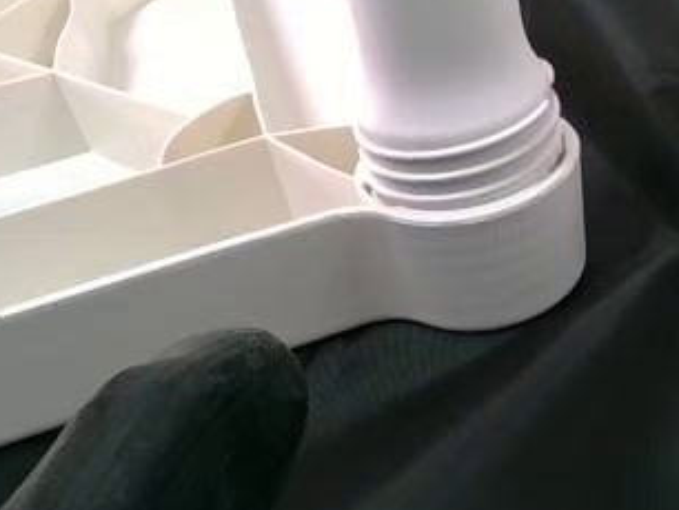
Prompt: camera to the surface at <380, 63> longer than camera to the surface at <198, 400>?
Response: yes

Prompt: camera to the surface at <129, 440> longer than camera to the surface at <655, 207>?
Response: no

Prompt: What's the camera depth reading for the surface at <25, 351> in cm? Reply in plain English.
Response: Estimated at 20.8 centimeters.

